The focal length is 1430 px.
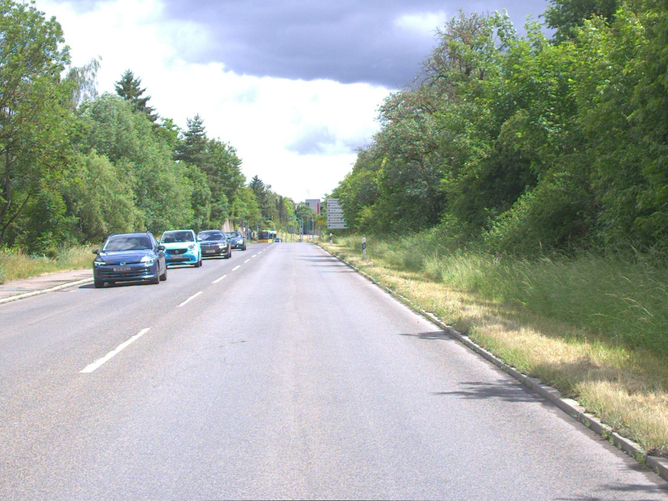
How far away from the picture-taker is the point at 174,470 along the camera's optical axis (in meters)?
9.05

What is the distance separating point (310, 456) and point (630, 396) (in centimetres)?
319

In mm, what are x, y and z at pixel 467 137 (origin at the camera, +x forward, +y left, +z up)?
(53867, -5009, 4234)

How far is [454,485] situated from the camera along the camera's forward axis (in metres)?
8.53

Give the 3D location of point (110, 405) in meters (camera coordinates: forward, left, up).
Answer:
(12.13, 1.90, -1.31)

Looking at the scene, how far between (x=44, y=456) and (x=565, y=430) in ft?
12.9

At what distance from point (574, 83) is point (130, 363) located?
27.0 meters

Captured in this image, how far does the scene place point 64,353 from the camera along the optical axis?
17252 mm

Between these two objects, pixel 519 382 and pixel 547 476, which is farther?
pixel 519 382

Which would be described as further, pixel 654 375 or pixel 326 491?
pixel 654 375

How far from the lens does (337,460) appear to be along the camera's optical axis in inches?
369

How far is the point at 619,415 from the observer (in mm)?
10502

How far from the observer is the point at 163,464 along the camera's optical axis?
9.28m

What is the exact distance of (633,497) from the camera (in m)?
8.27

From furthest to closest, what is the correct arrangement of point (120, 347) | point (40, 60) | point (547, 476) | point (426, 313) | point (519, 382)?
1. point (40, 60)
2. point (426, 313)
3. point (120, 347)
4. point (519, 382)
5. point (547, 476)

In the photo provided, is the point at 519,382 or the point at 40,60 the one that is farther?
the point at 40,60

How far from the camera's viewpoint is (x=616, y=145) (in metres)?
33.1

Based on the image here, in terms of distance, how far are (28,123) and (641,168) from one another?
3440 cm

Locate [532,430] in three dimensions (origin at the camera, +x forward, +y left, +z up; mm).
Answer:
(10856, -1504, -1352)

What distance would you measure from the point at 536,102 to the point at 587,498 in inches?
1310

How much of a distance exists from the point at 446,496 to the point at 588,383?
4482 millimetres

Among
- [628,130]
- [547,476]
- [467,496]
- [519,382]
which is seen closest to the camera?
[467,496]

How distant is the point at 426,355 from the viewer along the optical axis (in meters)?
17.0
